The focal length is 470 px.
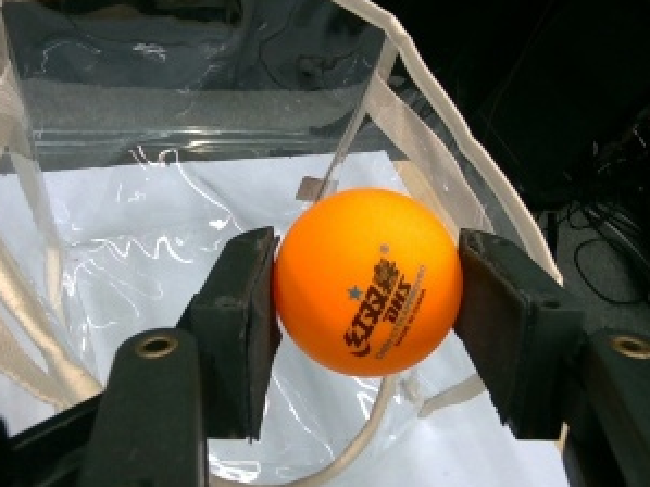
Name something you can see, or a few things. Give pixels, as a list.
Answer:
- ball (368, 279)

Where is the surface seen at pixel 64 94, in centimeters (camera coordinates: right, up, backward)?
(-16.0, 9.2, -28.8)

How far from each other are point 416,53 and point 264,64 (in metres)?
0.123

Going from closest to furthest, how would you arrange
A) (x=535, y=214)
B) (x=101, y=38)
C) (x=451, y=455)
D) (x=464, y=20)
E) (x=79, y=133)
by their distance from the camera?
(x=101, y=38)
(x=79, y=133)
(x=451, y=455)
(x=464, y=20)
(x=535, y=214)

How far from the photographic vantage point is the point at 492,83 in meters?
1.373

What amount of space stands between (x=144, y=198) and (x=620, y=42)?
1.288 meters

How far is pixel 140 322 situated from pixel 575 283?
1449 millimetres

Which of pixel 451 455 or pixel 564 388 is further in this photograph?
pixel 451 455

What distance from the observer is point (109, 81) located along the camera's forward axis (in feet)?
0.976

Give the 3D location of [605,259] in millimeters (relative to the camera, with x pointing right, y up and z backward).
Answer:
(940, -54, -1571)

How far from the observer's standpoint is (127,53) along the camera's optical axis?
0.287 meters

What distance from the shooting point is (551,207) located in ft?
5.253

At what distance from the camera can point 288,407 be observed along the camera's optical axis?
34.1 centimetres

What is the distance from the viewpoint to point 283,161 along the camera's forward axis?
479mm

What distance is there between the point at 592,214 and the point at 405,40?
1702 millimetres

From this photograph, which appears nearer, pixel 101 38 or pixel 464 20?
pixel 101 38

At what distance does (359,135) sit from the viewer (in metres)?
0.354

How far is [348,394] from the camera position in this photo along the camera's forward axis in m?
0.361
